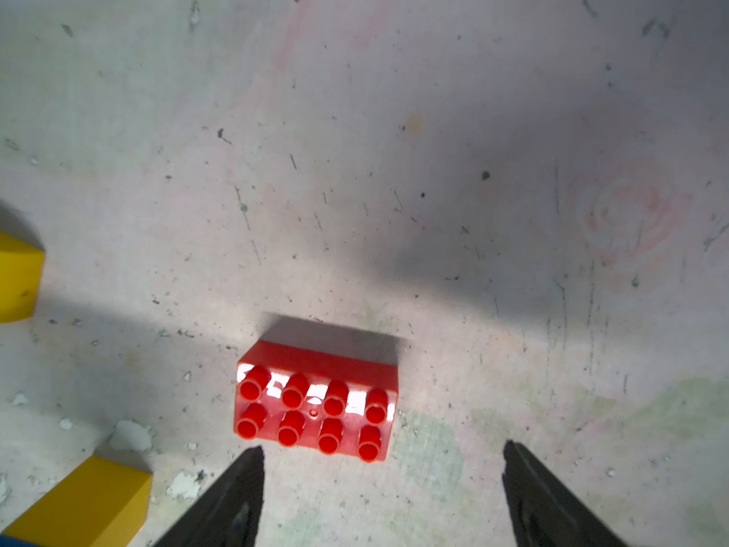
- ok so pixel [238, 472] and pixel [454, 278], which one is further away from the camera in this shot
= pixel [454, 278]
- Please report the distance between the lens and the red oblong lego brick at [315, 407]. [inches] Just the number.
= 4.8
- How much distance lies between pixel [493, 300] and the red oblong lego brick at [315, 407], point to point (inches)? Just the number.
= 3.3
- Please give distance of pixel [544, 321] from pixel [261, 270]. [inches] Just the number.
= 4.8
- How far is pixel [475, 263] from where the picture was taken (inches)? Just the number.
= 4.9
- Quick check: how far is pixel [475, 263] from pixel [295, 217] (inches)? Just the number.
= 3.0
